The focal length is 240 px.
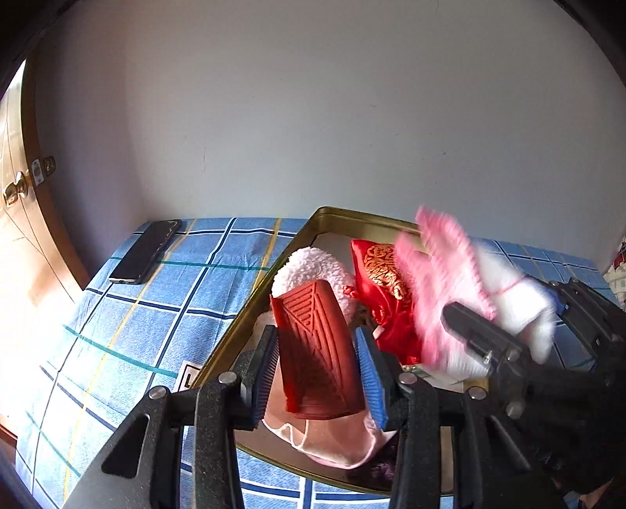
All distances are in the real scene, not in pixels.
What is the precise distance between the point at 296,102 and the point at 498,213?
37.9cm

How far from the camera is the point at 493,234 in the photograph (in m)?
0.357

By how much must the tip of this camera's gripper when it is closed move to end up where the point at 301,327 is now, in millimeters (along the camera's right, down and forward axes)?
(-7, -7, -17)

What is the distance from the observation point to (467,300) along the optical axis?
11.4 centimetres

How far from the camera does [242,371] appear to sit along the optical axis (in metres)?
0.080

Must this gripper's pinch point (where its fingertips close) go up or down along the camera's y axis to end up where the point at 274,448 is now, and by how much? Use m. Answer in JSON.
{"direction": "down", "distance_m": 0.089}

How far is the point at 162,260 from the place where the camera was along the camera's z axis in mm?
303

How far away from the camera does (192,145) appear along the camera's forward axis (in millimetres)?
307

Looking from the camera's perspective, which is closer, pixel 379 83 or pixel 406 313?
pixel 406 313

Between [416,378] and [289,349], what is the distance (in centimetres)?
5.9

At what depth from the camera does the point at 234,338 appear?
0.186m

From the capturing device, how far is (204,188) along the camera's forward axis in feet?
1.167

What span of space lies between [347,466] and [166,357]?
0.187 meters

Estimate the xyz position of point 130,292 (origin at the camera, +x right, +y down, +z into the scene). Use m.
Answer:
(-0.250, 0.030, 0.253)

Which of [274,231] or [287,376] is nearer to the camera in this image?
[287,376]

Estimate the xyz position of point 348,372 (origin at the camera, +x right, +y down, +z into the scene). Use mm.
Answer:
(14, 45, 97)

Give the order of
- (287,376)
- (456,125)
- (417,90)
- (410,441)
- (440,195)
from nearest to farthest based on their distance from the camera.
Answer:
(410,441) → (287,376) → (417,90) → (456,125) → (440,195)

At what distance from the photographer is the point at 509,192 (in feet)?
0.989

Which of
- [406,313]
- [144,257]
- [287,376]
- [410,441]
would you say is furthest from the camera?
[144,257]

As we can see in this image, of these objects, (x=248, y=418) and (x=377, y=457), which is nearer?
(x=248, y=418)

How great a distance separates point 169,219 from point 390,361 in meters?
0.459

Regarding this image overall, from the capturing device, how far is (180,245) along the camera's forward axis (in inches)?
13.03

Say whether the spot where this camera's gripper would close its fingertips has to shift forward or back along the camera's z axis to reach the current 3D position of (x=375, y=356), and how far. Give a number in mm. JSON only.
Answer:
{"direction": "back", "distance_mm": 43}

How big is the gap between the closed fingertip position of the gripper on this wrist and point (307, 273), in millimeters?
57

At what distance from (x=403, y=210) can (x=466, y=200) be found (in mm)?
114

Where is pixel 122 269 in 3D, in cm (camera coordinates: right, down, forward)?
(-29.3, 0.0, 27.8)

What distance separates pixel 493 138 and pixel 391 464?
0.420 m
